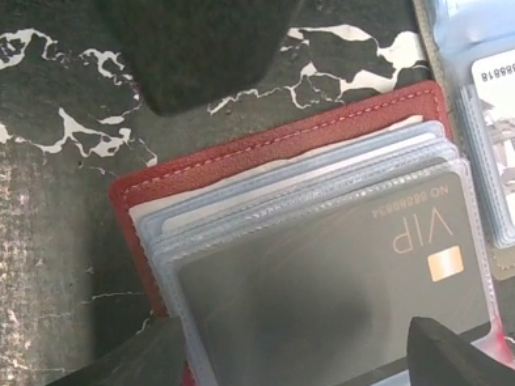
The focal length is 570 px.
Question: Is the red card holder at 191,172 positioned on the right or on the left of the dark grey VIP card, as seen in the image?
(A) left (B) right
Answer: A

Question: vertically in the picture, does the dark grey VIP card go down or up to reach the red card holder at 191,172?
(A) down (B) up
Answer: B

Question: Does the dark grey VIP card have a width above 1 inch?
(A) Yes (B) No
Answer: A

